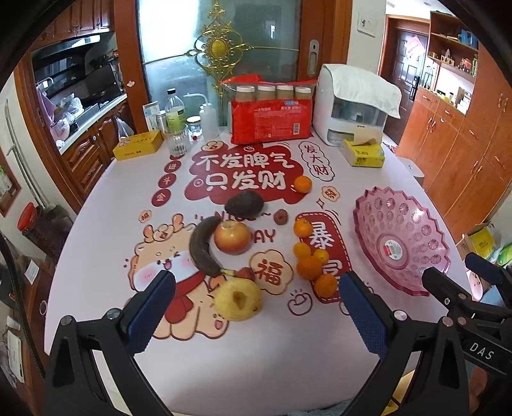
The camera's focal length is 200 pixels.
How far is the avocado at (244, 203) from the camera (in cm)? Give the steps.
Actual size ~ 6.8 cm
Edges: (231, 197), (260, 212)
Apparent size = sqrt((260 - 231)**2 + (212 - 197)**2) = 33 px
Depth = focal length * actual size / apparent size = 200 * 6.8 / 33 = 41.2 cm
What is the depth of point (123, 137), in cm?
149.9
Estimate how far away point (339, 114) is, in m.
0.539
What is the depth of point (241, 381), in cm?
22.2
